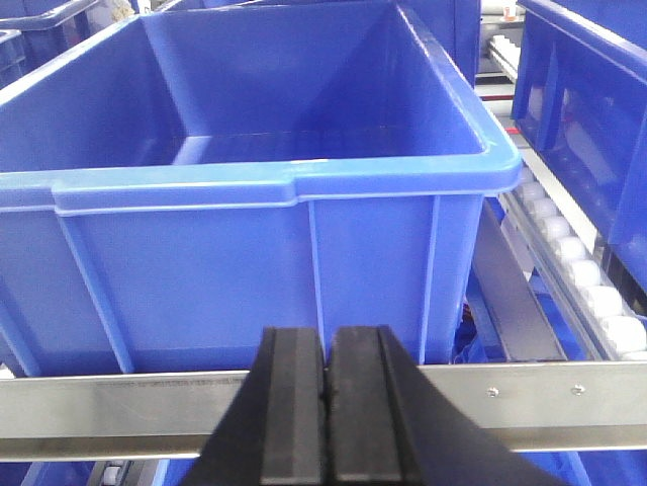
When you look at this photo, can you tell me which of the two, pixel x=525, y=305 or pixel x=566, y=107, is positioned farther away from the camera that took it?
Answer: Pixel x=566, y=107, I'd say.
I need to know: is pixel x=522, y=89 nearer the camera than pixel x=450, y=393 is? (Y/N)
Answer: N.
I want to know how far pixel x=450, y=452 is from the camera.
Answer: Depth: 0.070 meters.
